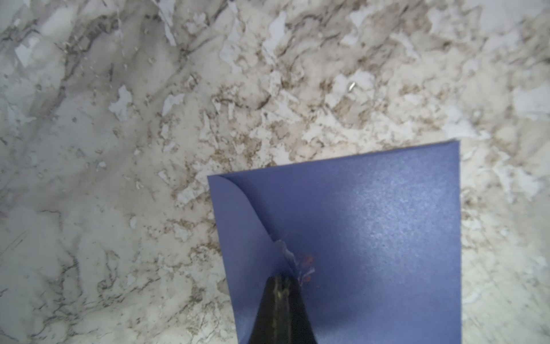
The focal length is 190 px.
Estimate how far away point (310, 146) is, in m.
0.08
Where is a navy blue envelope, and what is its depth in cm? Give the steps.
Position in the image: (352, 224)
Opposite edges: (221, 247), (460, 242)
Apparent span = √((460 − 221)² + (247 − 242)²) = 239 px
Actual span ≈ 10.5 cm
Depth = focal length × actual span / apparent span = 190 × 10.5 / 239 = 8.3 cm
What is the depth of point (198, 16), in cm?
8.1
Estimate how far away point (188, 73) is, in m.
0.09
